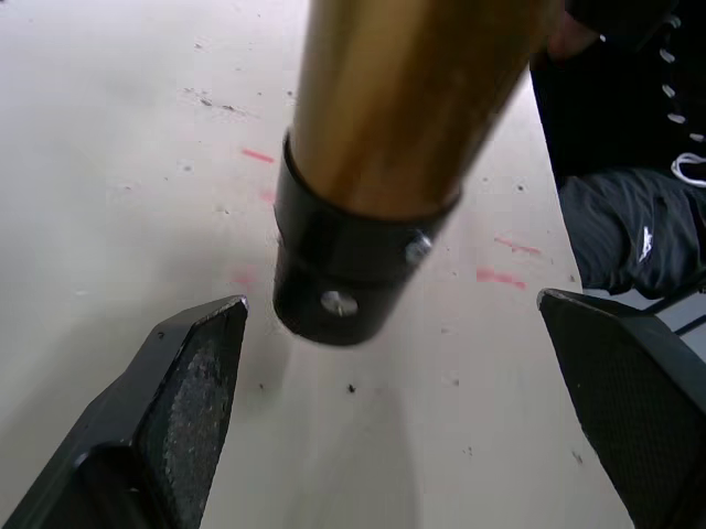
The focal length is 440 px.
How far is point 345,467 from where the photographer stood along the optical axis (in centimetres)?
9.9

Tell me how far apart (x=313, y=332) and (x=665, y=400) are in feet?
0.19

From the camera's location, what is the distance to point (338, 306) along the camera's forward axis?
0.247 ft

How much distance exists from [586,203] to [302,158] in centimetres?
72.1

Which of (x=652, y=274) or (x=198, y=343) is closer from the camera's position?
(x=198, y=343)

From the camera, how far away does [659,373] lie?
63 mm

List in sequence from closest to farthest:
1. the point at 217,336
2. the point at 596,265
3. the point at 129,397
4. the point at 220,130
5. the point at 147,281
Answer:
the point at 129,397
the point at 217,336
the point at 147,281
the point at 220,130
the point at 596,265

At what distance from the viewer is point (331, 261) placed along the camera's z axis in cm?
6.5

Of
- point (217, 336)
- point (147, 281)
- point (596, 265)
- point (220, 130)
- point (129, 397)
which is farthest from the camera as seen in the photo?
point (596, 265)

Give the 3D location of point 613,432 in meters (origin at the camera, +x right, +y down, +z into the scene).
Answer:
(0.044, 0.029, 0.074)

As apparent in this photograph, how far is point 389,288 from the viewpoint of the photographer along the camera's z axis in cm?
7.3

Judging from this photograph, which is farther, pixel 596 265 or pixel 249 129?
pixel 596 265

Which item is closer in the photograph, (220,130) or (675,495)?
(675,495)

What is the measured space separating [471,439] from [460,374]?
1.8cm

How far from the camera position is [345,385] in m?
0.11

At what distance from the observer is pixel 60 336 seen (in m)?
0.10

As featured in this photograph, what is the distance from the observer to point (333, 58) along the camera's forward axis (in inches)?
1.62

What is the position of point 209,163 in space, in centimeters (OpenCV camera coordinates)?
(-4.7, -3.3, 14.2)

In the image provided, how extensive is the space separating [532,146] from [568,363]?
0.15 metres

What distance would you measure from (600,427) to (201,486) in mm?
70

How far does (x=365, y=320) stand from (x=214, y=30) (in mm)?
168

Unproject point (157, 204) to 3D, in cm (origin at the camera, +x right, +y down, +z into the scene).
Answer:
(-5.7, -1.7, 12.6)

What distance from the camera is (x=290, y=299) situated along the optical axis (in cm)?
8.1
